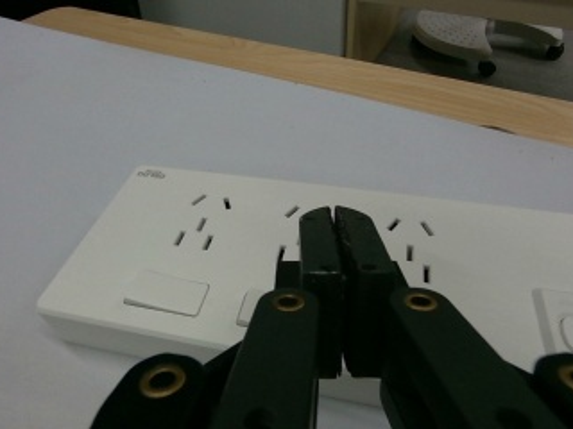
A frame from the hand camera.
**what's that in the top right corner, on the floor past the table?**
A pale wheeled base with dark casters.

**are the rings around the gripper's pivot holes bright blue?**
No, they're brass-coloured.

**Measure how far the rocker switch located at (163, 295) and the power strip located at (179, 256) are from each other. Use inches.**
roughly 0.7 in

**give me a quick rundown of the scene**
A black two-jaw gripper is in the foreground, with its fingers closed over a white power strip. The strip lies on a pale covering on a table with a wood-coloured edge. Part of a wheeled base is visible on the floor behind.

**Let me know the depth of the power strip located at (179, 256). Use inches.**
roughly 6.1 in

